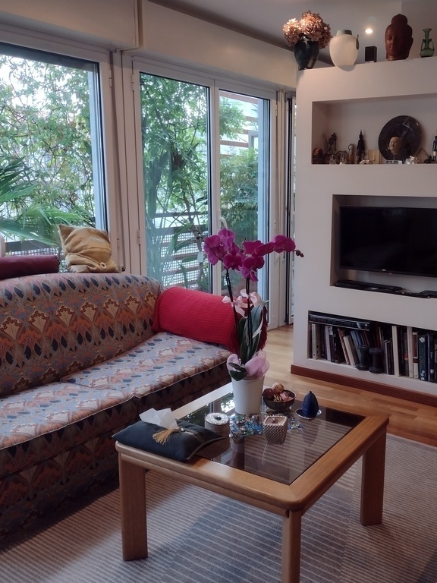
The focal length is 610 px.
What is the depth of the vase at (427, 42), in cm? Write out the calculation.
Edge pixels: (426, 27), (426, 57)
Physical span ≈ 17.2 cm
Apparent span = 57 - 27 = 30 px
Depth = focal length * physical span / apparent span = 610 * 17.2 / 30 = 349.7 cm
